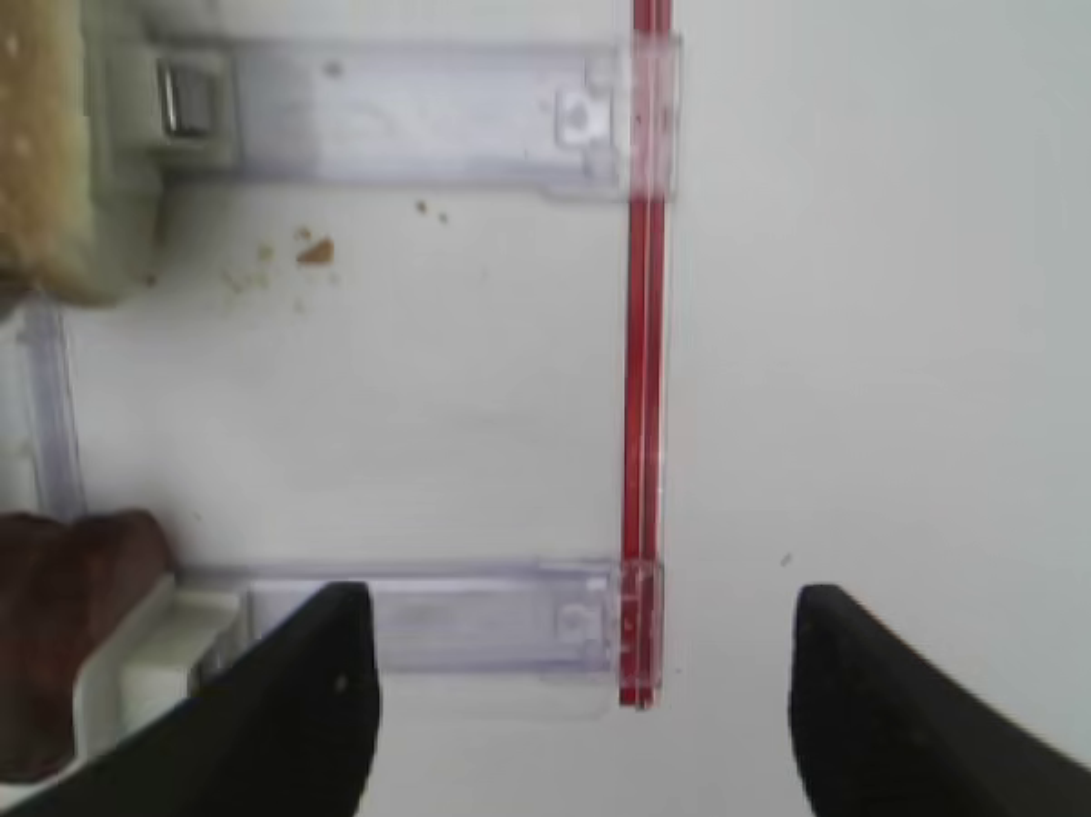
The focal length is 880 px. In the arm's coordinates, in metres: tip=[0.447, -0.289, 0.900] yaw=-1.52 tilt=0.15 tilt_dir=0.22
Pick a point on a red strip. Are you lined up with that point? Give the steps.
Red strip: pixel (643, 364)
Spot straight below the gripper: (593, 412)
Gap right in the picture: about 0.014 m
Gap up in the picture: about 0.014 m
Picture right, in the arm's axes = (cos(yaw), sin(yaw)) = (cos(-1.52), sin(-1.52)) = (0.051, -0.999)
Picture up, in the arm's axes = (-sin(yaw), cos(yaw)) = (0.999, 0.051)
Move = gap right * picture right + gap up * picture up = 0.014 * (0.051, -0.999) + 0.014 * (0.999, 0.051) = (0.015, -0.013) m
Target = tip + move = (0.447, -0.289) + (0.015, -0.013) = (0.462, -0.302) m
Distance to move = sqrt(0.015^2 + (-0.013)^2) = 0.01985 m
Lined up (within 0.02 m)? 0.01985 < 0.02, so yes
